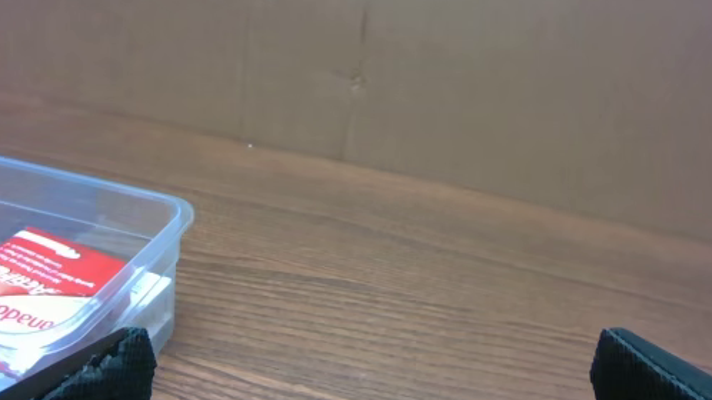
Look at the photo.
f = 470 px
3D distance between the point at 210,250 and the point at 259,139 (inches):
10.5
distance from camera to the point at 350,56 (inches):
23.2
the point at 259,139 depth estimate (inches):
25.9
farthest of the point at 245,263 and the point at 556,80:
point at 556,80
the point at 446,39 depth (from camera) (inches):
22.1
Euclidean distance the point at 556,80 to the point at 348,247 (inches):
13.1
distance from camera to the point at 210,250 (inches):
16.7
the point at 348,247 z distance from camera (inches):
18.3
